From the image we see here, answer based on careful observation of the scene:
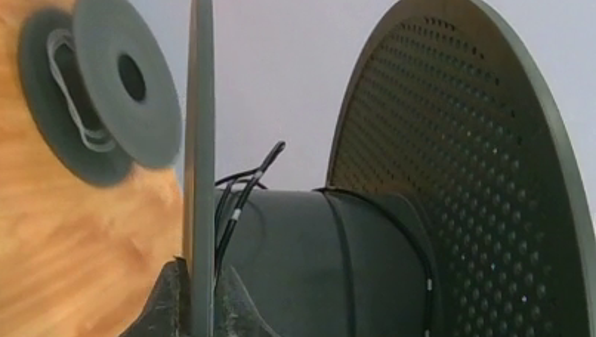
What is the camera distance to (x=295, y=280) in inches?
6.85

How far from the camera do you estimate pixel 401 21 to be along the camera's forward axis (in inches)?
7.94

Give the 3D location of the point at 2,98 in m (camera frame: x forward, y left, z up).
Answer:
(0.534, 0.260, 0.062)

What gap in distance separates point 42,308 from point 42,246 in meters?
0.055

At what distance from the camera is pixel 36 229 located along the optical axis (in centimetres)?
52.6

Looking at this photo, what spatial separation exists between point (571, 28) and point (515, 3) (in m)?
0.069

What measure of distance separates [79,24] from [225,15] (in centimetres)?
33.3

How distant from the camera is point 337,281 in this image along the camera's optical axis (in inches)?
6.93

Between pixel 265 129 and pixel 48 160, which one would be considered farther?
pixel 265 129

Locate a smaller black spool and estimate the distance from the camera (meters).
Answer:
[102,82], 0.584 meters

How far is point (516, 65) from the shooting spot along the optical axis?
0.466 ft

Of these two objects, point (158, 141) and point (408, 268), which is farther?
point (158, 141)

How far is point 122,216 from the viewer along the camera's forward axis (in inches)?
26.32

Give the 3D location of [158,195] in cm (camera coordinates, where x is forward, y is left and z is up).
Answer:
(76.7, 17.1, -3.4)

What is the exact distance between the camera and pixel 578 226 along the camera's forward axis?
121mm

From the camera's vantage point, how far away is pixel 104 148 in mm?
658

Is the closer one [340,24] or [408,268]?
[408,268]

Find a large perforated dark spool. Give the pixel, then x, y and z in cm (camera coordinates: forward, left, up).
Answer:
(457,207), at (16.0, -3.8, -1.0)

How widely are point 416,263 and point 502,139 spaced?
47 mm
